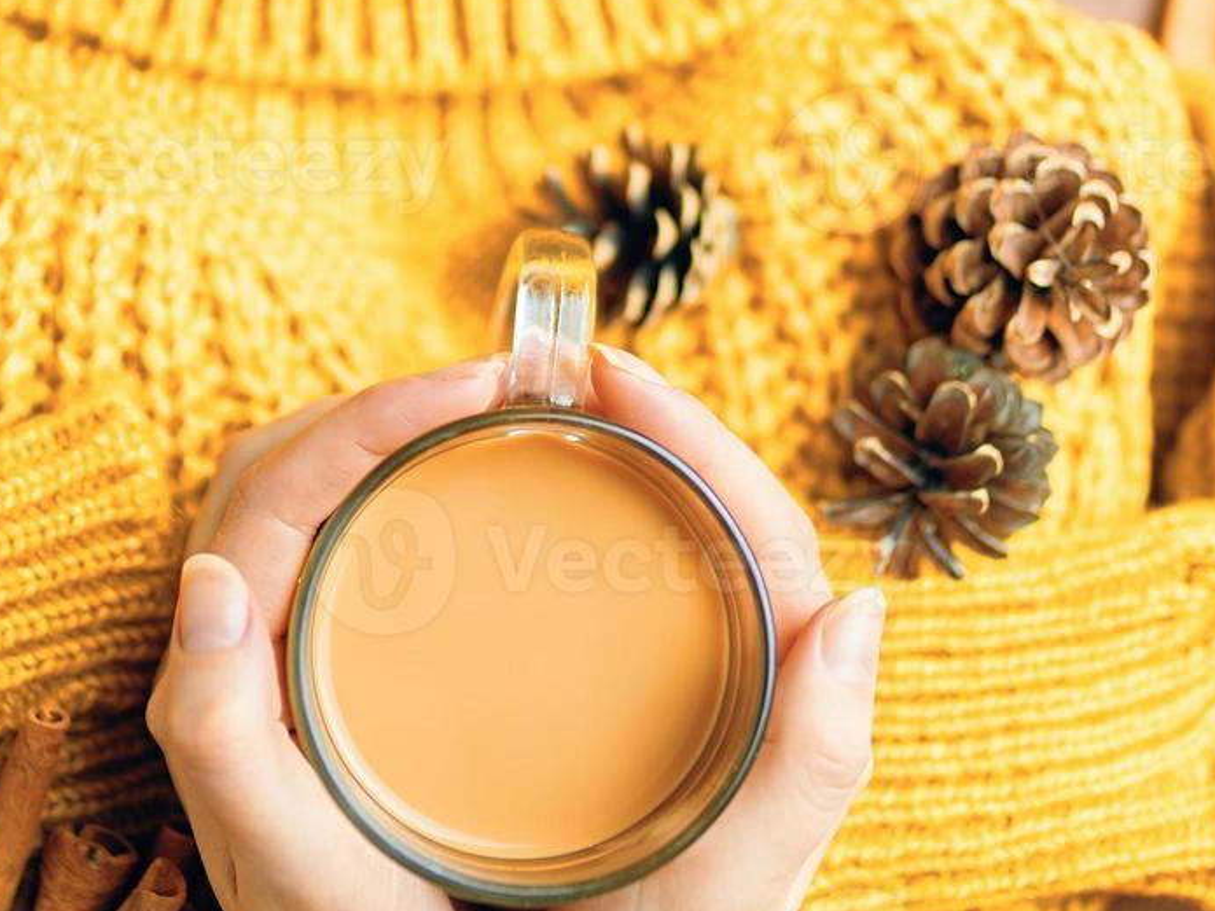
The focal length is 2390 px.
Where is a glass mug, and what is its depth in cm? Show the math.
Pixel: (530, 630)
Endpoints: (520, 903), (551, 229)
Apparent size = sqrt((551 - 520)**2 + (903 - 229)**2) = 675 px
Physical size ~ 10.9 cm
Depth = focal length * physical size / apparent size = 2390 * 10.9 / 675 = 38.6 cm
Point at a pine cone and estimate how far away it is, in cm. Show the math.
Pixel: (1027, 257)
Endpoints: (895, 240), (1152, 273)
Apparent size = sqrt((1152 - 895)**2 + (273 - 240)**2) = 259 px
Physical size ~ 5.3 cm
Depth = focal length * physical size / apparent size = 2390 * 5.3 / 259 = 48.9 cm
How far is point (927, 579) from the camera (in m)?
0.488
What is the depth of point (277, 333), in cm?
49.6
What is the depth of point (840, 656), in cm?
39.8
